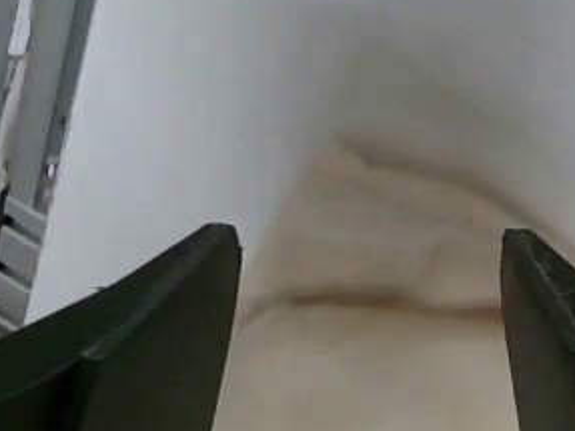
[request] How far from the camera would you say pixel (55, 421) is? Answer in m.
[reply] 0.080 meters.
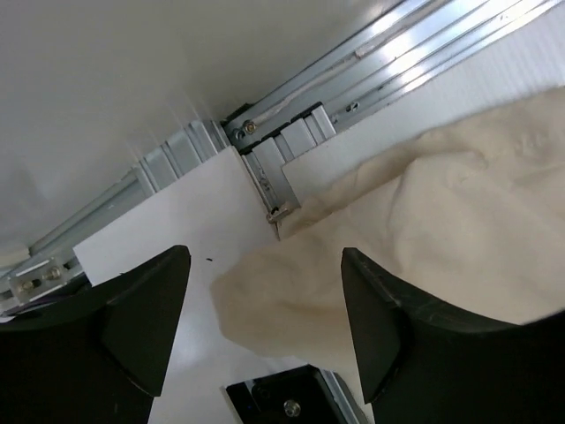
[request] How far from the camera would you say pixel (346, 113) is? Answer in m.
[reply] 0.258 meters.
